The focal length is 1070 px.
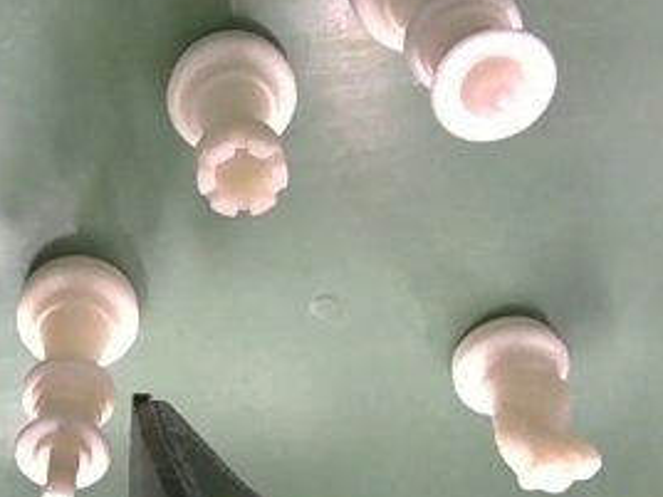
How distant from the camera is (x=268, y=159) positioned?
0.132 meters

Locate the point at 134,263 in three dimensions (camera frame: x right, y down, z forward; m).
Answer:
(-0.031, 0.002, 0.169)

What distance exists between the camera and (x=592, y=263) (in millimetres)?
180

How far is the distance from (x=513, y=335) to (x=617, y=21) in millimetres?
50

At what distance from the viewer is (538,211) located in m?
0.173

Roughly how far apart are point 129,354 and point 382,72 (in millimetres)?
62

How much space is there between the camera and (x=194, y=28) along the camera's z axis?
14.9 centimetres

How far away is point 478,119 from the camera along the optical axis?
0.119 m

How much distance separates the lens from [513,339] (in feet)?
0.591

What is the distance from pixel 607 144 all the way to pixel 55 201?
8.0 cm

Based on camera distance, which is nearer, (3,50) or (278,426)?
(3,50)

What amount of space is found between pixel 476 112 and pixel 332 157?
0.154ft

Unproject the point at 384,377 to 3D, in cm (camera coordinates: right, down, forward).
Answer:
(0.8, 2.2, 18.8)

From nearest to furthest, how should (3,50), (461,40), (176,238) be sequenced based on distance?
(461,40) → (3,50) → (176,238)

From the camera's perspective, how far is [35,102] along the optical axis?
15.1cm

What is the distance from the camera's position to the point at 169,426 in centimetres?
12.8

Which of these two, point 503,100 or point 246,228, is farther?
point 246,228

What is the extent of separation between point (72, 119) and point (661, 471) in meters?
0.123

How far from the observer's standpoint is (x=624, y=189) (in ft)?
0.568

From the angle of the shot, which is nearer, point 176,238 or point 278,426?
point 176,238

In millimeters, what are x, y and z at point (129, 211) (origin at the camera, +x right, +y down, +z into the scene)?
(-31, -6, 163)

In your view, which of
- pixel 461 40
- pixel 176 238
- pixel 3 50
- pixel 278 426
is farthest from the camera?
pixel 278 426
